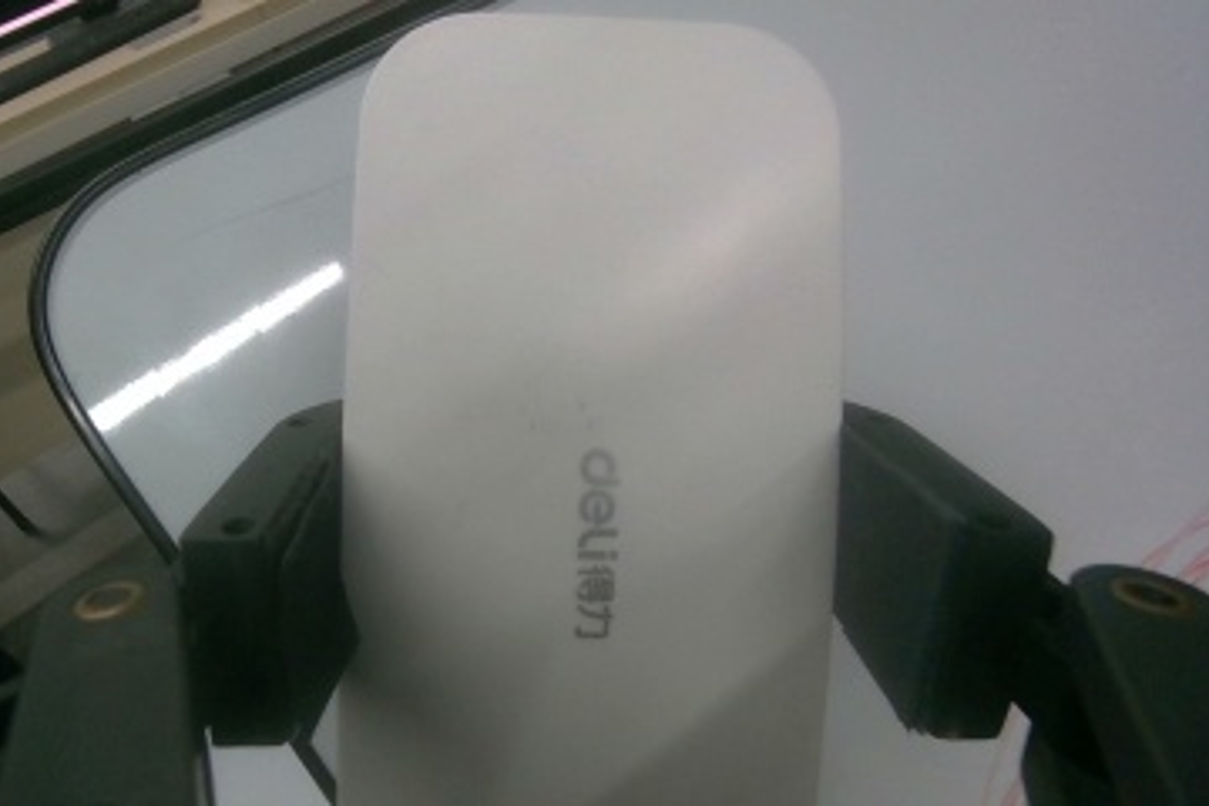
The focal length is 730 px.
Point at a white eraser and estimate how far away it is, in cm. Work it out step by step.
Location: (592, 421)
Edge pixels: (346, 408), (836, 417)
Span in the image = sqrt((836 - 346)^2 + (417 - 408)^2) = 490 px
True span: about 5.6 cm
Distance = focal length * true span / span in the image = 730 * 5.6 / 490 = 8.3 cm
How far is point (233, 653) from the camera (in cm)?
6.5
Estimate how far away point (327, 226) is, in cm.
14.7
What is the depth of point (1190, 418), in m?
0.198
